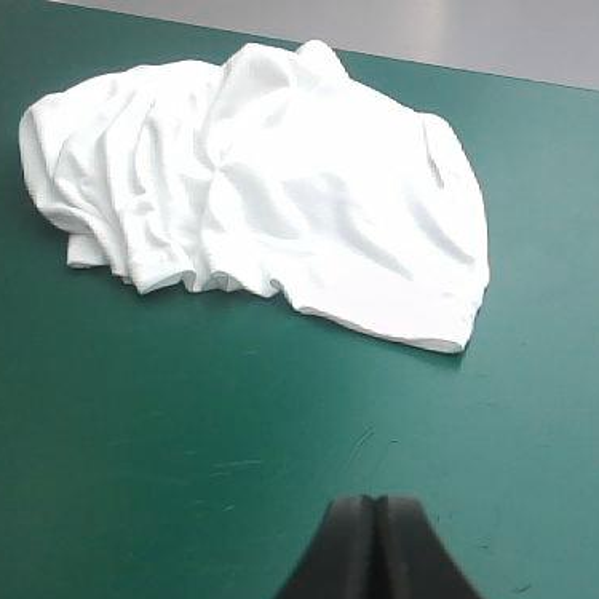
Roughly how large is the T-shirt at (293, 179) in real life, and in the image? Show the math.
Physical size ≈ 31.3 cm
Edge pixels: (17, 125), (486, 218)
Size in the image = √((486 − 17)² + (218 − 125)²) = 478 px
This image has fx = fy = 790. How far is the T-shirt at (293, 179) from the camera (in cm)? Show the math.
Distance = focal length × physical size ÷ size in the image = 790 × 31.3 ÷ 478 = 51.7 cm
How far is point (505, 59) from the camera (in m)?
0.773
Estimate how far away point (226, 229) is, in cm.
49.7
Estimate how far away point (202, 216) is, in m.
0.500
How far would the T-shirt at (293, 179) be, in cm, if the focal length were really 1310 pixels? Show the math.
Distance = focal length × physical size ÷ size in the image = 1310 × 31.3 ÷ 478 = 85.8 cm
